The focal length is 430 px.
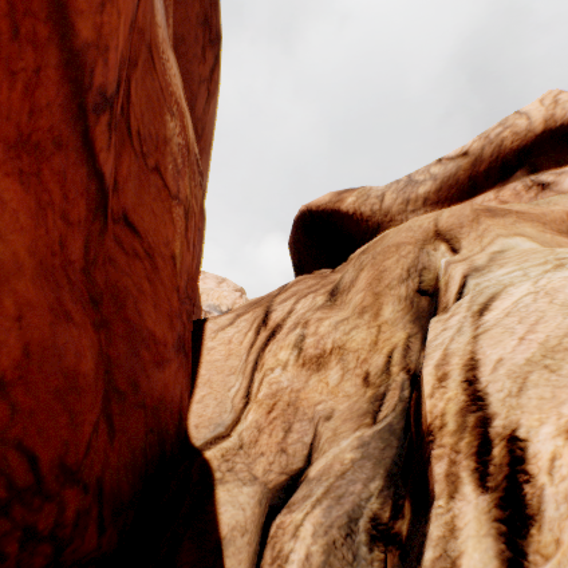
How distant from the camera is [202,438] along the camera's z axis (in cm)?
569

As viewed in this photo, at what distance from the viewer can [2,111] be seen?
85.3 inches

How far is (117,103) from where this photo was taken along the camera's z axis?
3207 mm

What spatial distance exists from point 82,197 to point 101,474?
2512mm

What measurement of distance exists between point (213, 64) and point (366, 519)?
948 centimetres

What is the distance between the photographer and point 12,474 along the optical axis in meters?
2.94

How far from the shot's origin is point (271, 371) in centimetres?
600

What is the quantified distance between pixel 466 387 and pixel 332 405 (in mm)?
2547

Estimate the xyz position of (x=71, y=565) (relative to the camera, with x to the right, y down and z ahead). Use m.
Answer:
(-1.87, 2.49, 3.63)

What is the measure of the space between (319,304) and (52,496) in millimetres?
4437

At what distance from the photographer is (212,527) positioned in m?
4.54

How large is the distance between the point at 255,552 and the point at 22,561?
2.10 metres

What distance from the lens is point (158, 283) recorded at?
4.85 m

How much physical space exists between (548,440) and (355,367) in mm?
3345

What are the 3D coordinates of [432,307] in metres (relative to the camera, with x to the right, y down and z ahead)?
(1.98, 0.33, 5.63)

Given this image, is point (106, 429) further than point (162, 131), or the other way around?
point (162, 131)

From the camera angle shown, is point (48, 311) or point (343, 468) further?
point (343, 468)

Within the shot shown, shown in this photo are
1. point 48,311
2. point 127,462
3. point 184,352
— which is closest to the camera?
point 48,311

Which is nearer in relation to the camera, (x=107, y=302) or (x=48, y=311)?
(x=48, y=311)

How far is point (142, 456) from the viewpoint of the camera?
4.58 metres

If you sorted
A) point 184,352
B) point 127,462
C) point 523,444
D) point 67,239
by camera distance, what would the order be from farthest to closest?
point 184,352
point 127,462
point 67,239
point 523,444

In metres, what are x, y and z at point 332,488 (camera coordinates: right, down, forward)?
(0.51, 2.13, 4.25)

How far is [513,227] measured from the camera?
6311 mm
